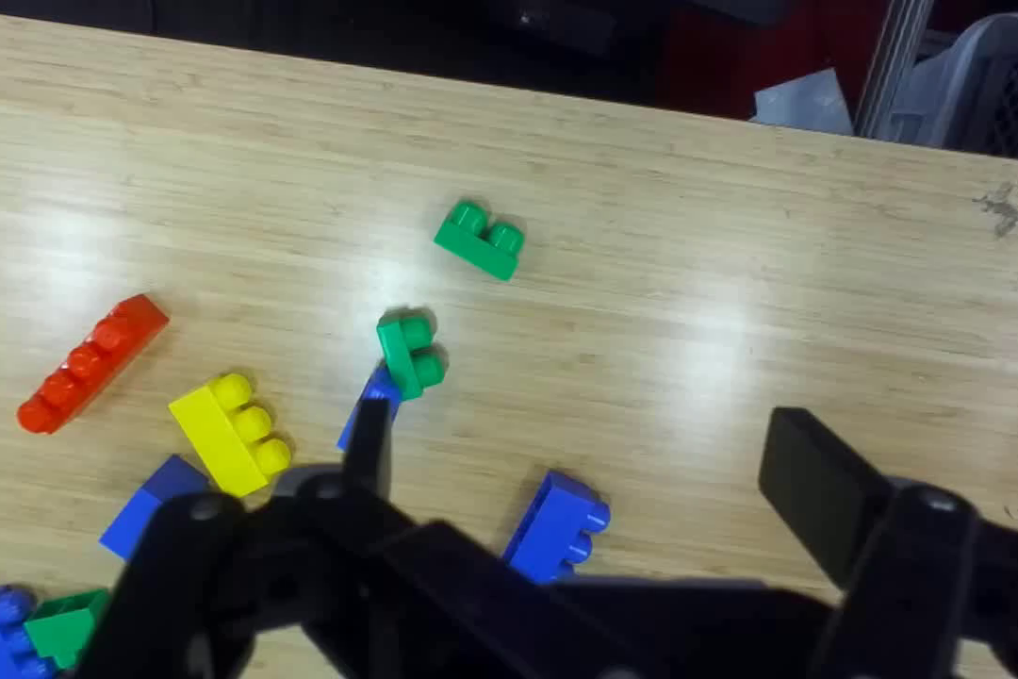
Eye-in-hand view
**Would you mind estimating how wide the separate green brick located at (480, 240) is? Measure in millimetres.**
61mm

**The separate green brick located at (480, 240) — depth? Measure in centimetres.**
49.6cm

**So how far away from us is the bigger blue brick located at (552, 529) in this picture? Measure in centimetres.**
55.6cm

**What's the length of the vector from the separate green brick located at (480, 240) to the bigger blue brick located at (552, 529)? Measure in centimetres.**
23.9cm

